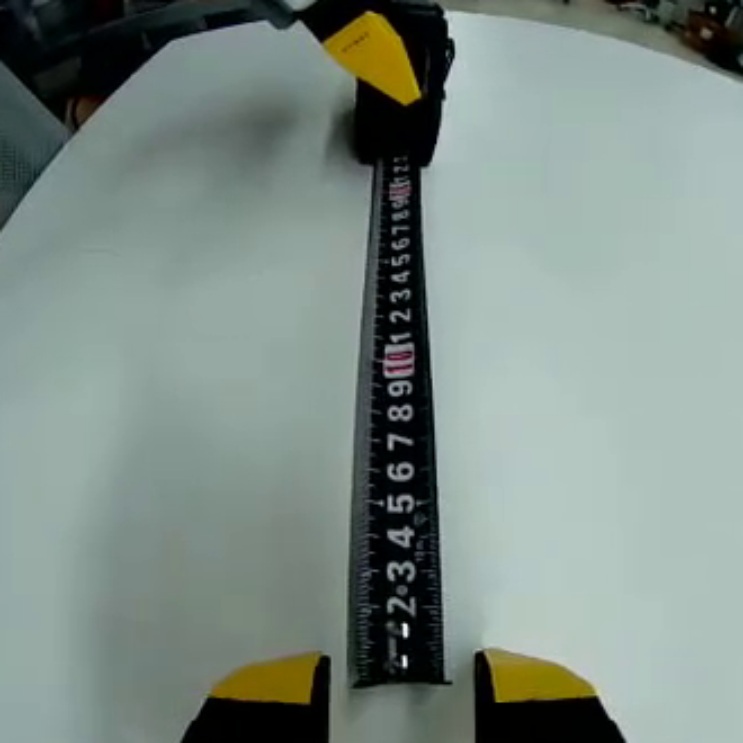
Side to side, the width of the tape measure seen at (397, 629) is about 2.5 centimetres.
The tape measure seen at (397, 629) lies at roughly 11.9 centimetres from the camera.
